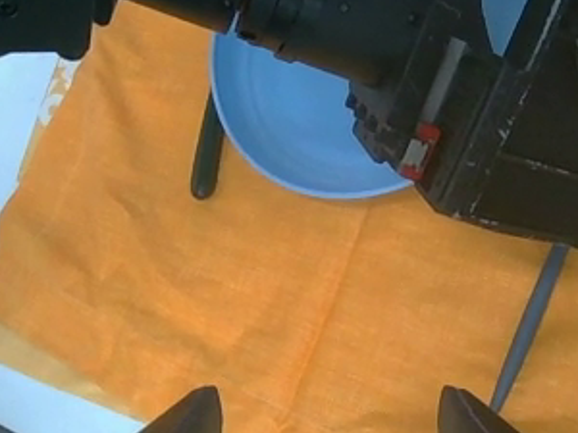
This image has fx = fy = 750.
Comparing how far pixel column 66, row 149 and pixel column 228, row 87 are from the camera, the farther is pixel column 66, row 149.
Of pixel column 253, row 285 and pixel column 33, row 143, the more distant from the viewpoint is pixel column 33, row 143.
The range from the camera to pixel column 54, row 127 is 56.0 cm.
